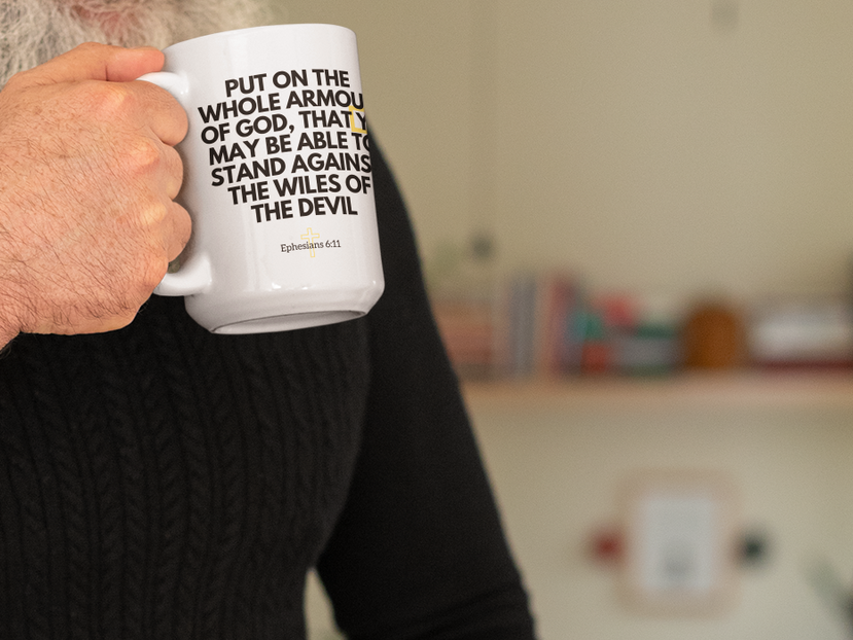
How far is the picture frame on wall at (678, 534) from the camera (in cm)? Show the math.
Opposite edges: (680, 471), (681, 616)
Physical span ≈ 31.4 cm
Apparent span = √((681 − 680)² + (616 − 471)²) = 145 px
Focal length ≈ 1750 px
Distance = focal length × physical span / apparent span = 1750 × 31.4 / 145 = 379.0 cm
